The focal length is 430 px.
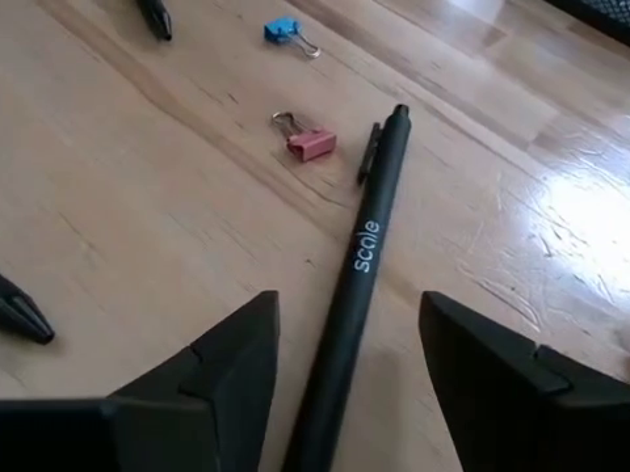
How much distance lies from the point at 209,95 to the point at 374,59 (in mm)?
79

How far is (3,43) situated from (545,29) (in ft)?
0.872

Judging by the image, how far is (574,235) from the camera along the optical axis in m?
0.148

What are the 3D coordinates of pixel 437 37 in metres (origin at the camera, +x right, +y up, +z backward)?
(0.062, 0.101, -0.215)

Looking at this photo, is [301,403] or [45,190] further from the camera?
[45,190]

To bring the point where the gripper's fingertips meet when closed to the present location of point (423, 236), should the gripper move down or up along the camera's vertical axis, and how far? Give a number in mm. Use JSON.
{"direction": "up", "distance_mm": 19}

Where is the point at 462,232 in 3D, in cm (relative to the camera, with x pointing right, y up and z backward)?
(4.9, 0.1, -14.0)

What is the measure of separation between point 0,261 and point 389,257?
10.5cm

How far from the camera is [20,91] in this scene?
0.471 ft

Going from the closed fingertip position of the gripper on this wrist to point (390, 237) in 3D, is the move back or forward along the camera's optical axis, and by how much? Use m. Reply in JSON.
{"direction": "forward", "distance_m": 0.024}

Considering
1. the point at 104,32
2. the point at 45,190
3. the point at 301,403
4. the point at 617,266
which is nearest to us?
the point at 301,403

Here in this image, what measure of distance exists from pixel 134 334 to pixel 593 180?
0.174m

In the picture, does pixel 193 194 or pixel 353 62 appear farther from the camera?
pixel 353 62

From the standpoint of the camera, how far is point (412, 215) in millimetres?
140

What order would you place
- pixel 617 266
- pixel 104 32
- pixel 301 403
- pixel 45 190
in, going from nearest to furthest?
pixel 301 403 → pixel 45 190 → pixel 617 266 → pixel 104 32

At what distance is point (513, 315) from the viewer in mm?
124

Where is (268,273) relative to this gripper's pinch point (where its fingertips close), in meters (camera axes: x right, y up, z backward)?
(-0.024, 0.009, -0.009)

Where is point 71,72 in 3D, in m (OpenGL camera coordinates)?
(-0.088, 0.059, -0.153)

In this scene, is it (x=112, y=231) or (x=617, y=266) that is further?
(x=617, y=266)

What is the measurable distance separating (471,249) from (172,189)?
0.314 ft

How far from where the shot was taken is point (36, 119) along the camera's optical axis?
0.137 metres

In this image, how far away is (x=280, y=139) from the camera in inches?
5.94

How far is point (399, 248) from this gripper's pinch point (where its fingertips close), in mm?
31

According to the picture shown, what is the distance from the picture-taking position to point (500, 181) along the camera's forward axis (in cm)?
15.8

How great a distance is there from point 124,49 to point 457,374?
0.545 feet

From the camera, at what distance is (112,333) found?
0.334ft

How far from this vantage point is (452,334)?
0.086 m
